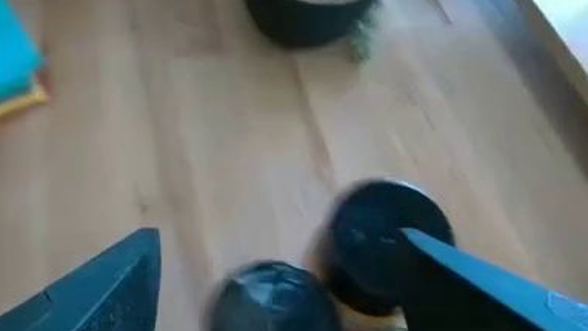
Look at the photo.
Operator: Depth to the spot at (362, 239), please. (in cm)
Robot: 16.9 centimeters
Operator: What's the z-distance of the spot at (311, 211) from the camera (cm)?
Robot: 29.6 centimeters
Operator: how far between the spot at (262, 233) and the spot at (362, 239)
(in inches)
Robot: 4.8 inches
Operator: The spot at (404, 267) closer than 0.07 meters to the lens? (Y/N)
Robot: N
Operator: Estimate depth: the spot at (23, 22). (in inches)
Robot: 13.2 inches
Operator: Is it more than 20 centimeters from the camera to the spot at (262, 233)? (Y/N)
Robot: Y
